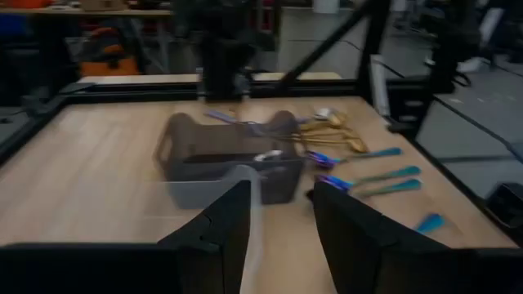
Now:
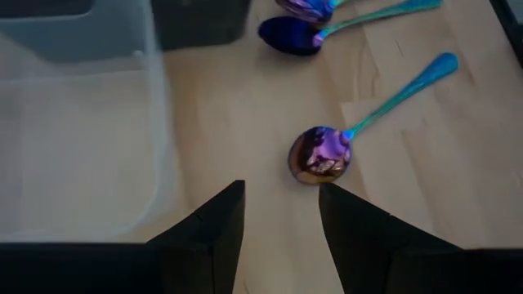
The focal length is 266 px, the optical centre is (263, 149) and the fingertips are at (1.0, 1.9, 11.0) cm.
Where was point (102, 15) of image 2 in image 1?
[228, 182]
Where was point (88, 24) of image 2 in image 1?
[217, 186]
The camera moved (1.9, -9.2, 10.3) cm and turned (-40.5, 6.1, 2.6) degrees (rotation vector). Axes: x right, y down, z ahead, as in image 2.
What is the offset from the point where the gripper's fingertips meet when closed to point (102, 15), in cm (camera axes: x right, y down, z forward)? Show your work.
Same point in image 1: (228, 182)
Lens distortion: small
Corrected for the turn = (228, 182) rotated by (40.5, -6.1, -2.6) degrees = (185, -25)
Parallax in x = 185 - 102 = 83 px
Pixels from centre = 185 - 263 = -78 px
Depth = (focal length × move right - pixels from centre × move ahead) / parallax = (266 × 1.9 - (-78) × 10.3) / 83 = (505.4 - (-803.4)) / 83 = 1308.8 / 83 = 15.8 cm
Right of the camera ≈ -9.7 cm
Down from the camera ≈ -8.1 cm
From the fingertips = (right, down, depth) - fingertips = (-9.7, -8.1, 15.8) - (1.0, 1.9, 11.0) = (-10.7, -10.0, 4.8) cm
Between the fingers? no
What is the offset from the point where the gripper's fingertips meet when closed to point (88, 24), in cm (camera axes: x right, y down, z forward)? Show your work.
Same point in image 1: (217, 186)
Lens distortion: small
Corrected for the turn = (217, 186) rotated by (40.5, -6.1, -2.6) degrees = (172, -19)
Parallax in x = 172 - 88 = 84 px
Pixels from centre = 172 - 263 = -91 px
Depth = (focal length × move right - pixels from centre × move ahead) / parallax = (266 × 1.9 - (-91) × 10.3) / 84 = (505.4 - (-937.3)) / 84 = 1442.7 / 84 = 17.2 cm
Right of the camera ≈ -11.5 cm
Down from the camera ≈ -8.1 cm
From the fingertips = (right, down, depth) - fingertips = (-11.5, -8.1, 17.2) - (1.0, 1.9, 11.0) = (-12.5, -10.0, 6.2) cm
Between the fingers? no
